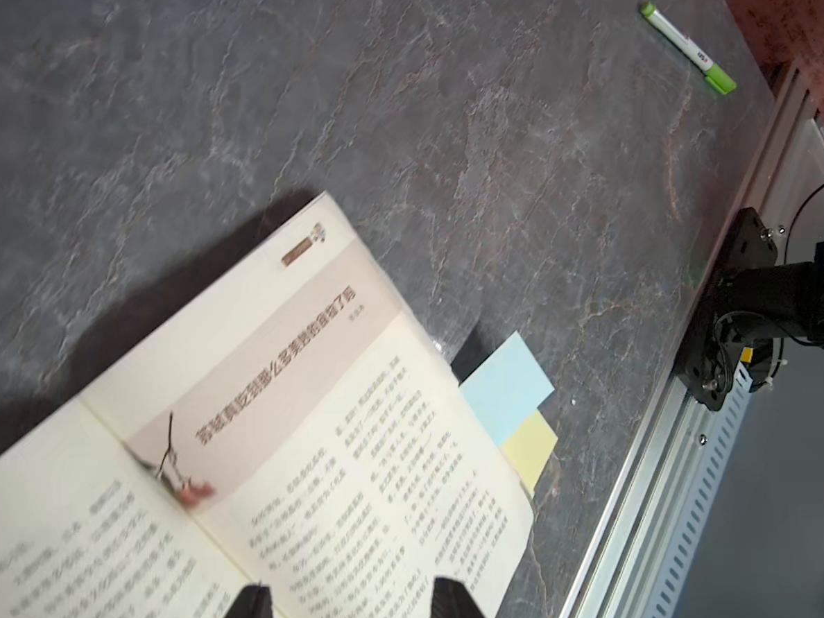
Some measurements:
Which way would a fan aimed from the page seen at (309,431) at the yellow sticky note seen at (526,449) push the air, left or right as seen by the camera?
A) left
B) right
B
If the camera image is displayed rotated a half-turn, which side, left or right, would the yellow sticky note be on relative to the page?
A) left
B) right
A
